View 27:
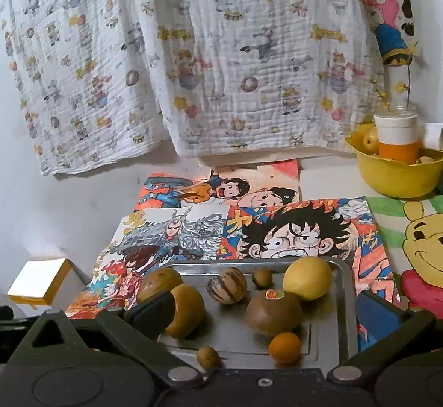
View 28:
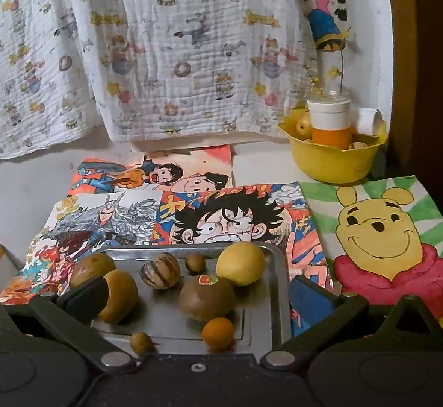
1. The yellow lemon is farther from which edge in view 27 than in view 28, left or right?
left
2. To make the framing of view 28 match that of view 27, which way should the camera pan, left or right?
left
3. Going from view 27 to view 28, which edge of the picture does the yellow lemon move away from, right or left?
right
